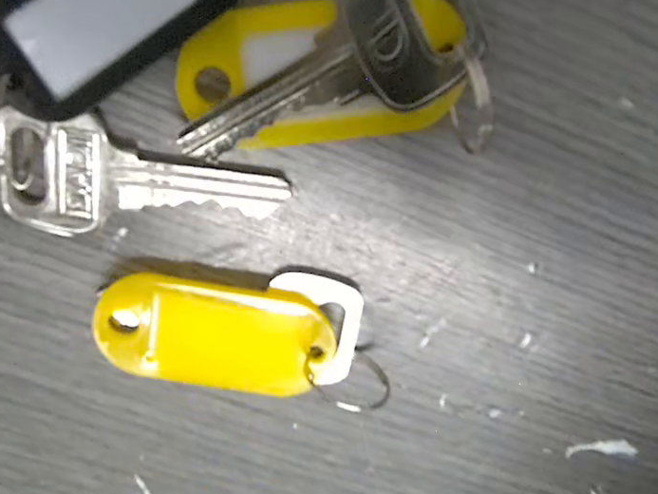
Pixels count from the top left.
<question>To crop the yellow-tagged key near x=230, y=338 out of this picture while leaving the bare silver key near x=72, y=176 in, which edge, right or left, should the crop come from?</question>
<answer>Right</answer>
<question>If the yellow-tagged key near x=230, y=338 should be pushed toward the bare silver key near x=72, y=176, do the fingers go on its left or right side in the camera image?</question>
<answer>Right</answer>
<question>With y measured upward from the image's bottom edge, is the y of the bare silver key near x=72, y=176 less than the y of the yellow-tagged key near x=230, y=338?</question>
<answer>No</answer>
